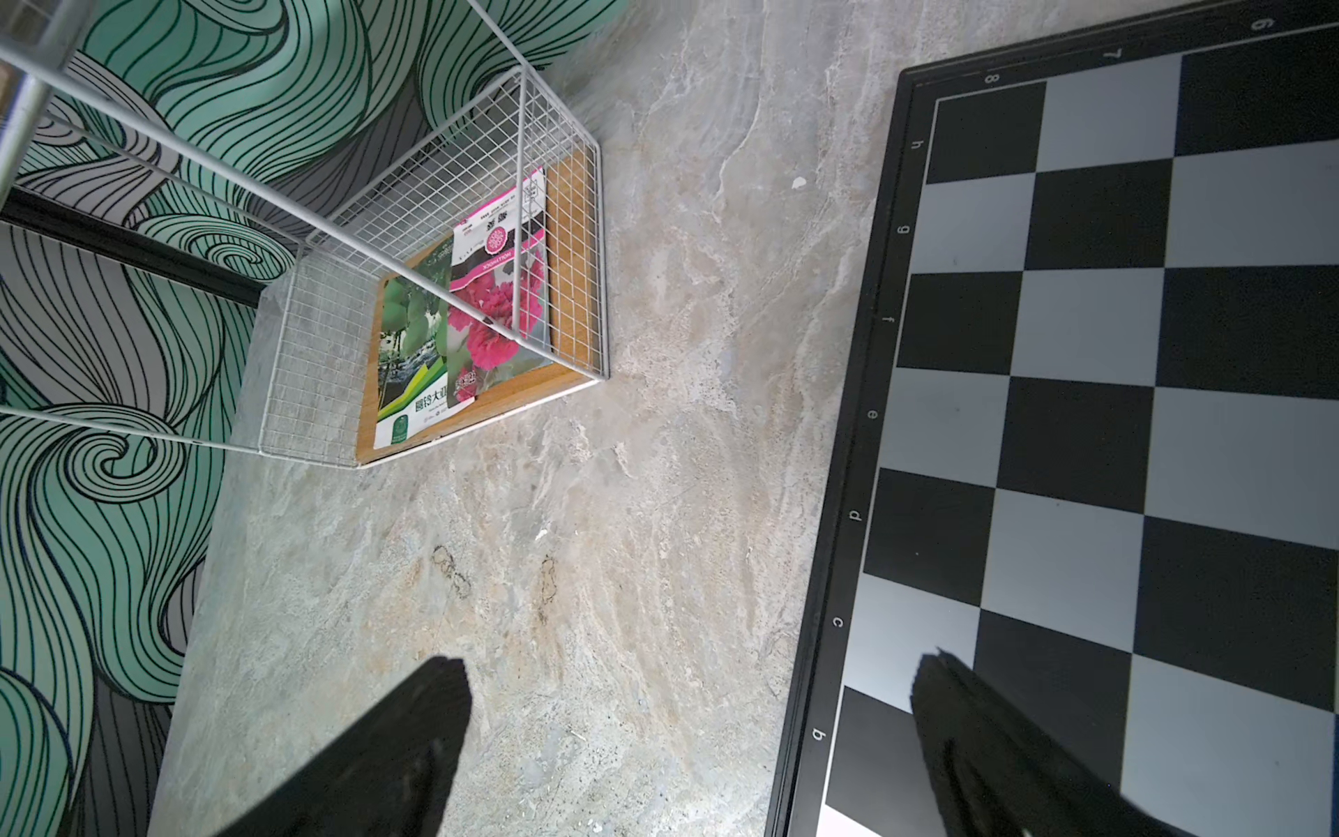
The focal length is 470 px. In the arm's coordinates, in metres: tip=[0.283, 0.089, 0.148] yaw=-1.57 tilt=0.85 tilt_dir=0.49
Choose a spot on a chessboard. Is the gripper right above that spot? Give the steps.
Chessboard: pixel (1081, 510)
Spot straight below the gripper: (815, 616)
Error right in the image ≈ 0.091 m
Error up in the image ≈ 0.037 m
Image right, in the arm's axes = (cos(yaw), sin(yaw)) = (cos(-1.57), sin(-1.57)) = (0.001, -1.000)
Image up, in the arm's axes = (-sin(yaw), cos(yaw)) = (1.000, 0.001)
Move = error right * image right + error up * image up = 0.091 * (0.001, -1.000) + 0.037 * (1.000, 0.001) = (0.037, -0.091) m
Target = tip + move = (0.283, 0.089) + (0.037, -0.091) = (0.320, -0.002) m
Distance to move = sqrt(0.037^2 + (-0.091)^2) = 0.098 m
Lined up (within 0.02 m)? 0.098 >= 0.02, so no
